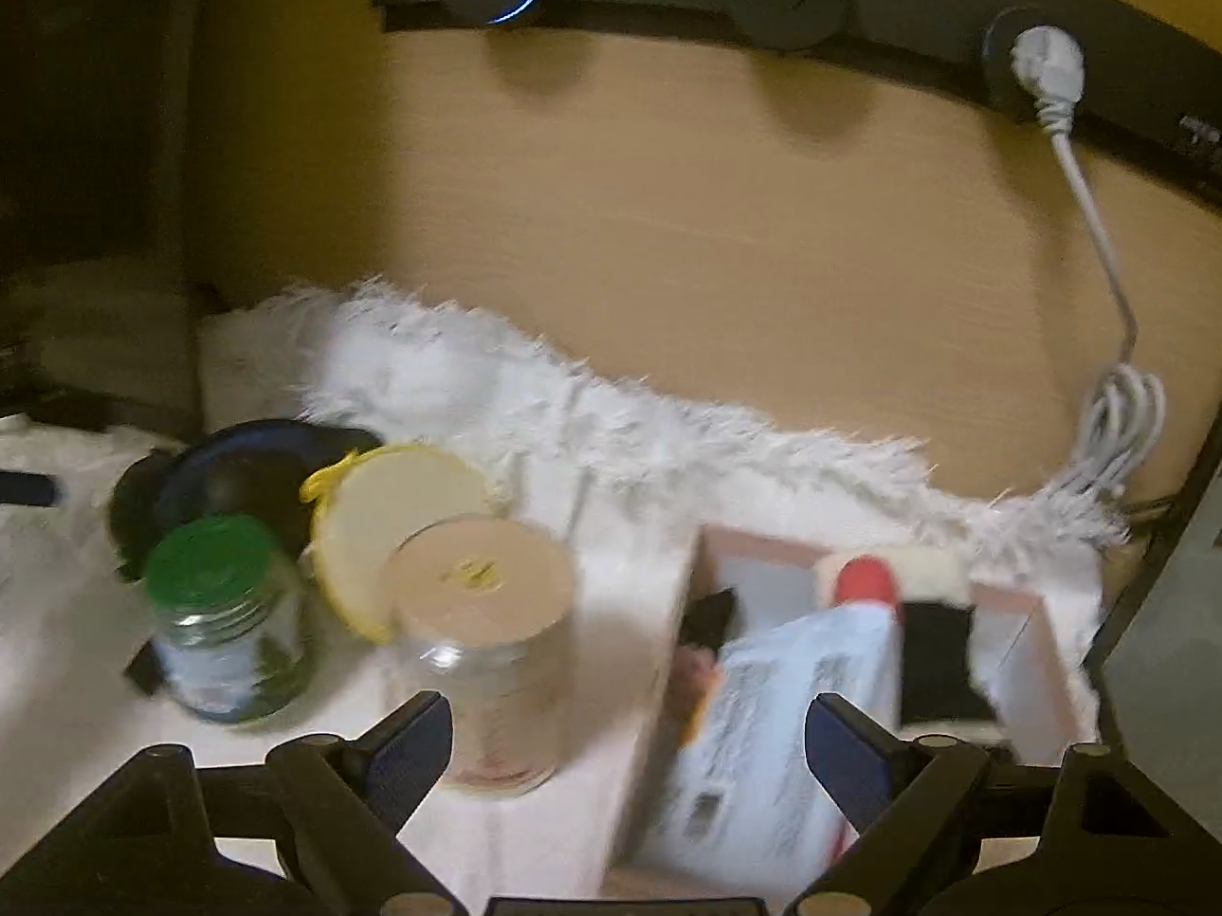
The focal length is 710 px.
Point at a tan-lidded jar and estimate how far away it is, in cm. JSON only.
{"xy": [481, 646], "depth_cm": 23.1}
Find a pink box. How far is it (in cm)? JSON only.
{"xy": [1035, 655], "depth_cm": 31.7}
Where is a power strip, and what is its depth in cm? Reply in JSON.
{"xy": [808, 1], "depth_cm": 24.1}
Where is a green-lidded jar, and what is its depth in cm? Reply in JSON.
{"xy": [225, 627], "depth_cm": 25.5}
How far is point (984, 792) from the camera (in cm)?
8.1
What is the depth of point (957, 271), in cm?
32.6
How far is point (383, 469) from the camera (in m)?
0.332
